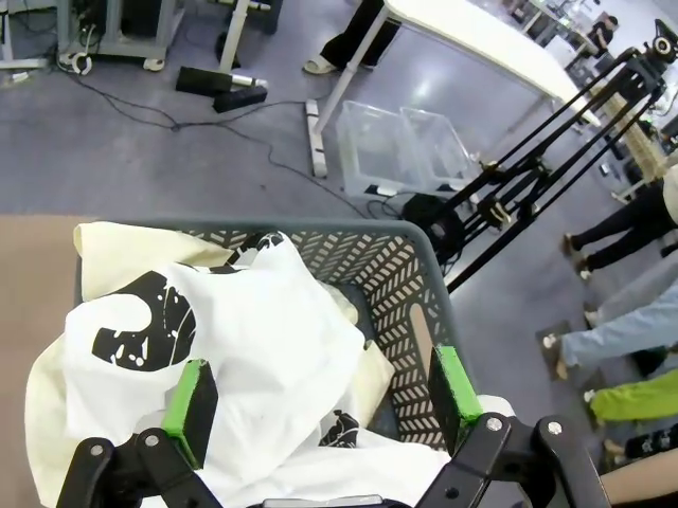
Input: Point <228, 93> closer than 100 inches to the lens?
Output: yes
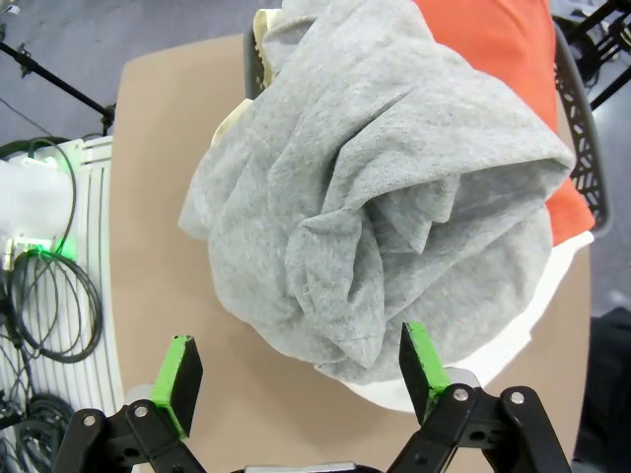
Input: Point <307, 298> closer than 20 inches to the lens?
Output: yes
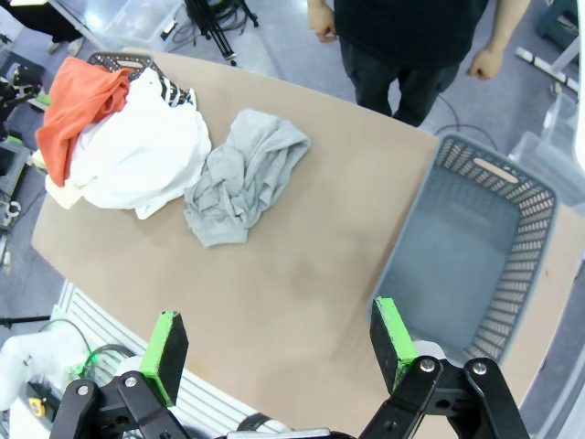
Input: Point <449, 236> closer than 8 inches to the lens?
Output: no
